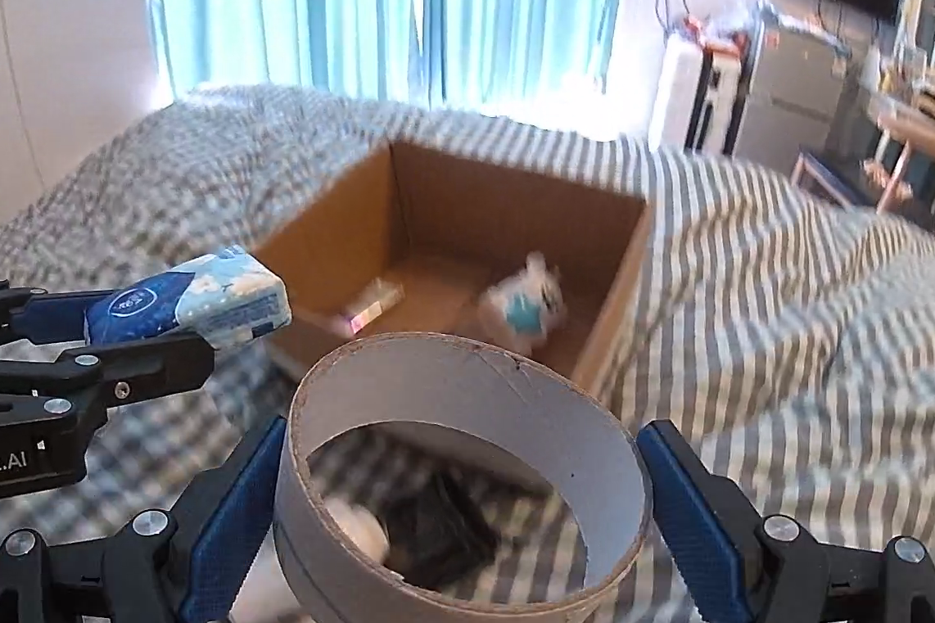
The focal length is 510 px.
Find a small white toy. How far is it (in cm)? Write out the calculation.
Pixel: (524, 306)
Opposite edges: (502, 281), (548, 335)
Span in the image = sqrt((548 - 502)**2 + (335 - 281)**2) = 71 px
Actual span ~ 5.0 cm
Depth = focal length * actual span / span in the image = 510 * 5.0 / 71 = 35.9 cm
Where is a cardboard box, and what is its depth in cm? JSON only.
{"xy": [419, 218], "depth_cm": 44.2}
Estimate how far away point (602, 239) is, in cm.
36.7
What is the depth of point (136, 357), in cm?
12.2
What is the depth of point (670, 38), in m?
1.80
